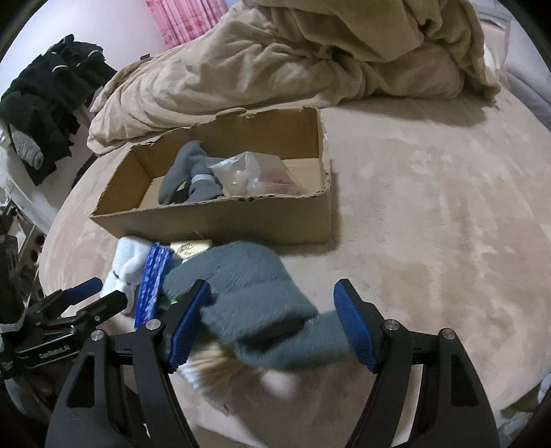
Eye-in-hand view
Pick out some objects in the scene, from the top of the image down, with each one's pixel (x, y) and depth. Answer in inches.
1. gray sock: [190, 161]; 8.4 in
2. clear plastic bag: [246, 173]; 7.0 in
3. cardboard box: [128, 205]; 9.4 in
4. rolled white sock: [126, 273]; 7.0 in
5. gray sock: [257, 310]; 4.0 in

